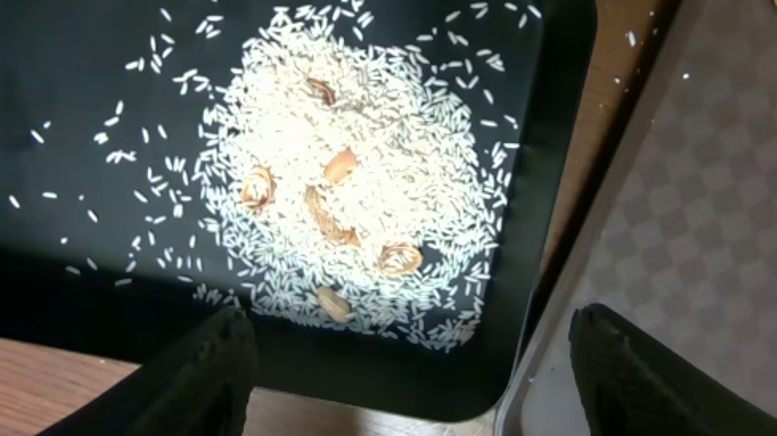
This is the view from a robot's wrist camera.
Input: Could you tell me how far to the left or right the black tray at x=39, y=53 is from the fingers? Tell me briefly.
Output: Something like 16.5 cm left.
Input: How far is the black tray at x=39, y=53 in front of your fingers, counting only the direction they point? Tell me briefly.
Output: 15.4 cm along the approach axis.
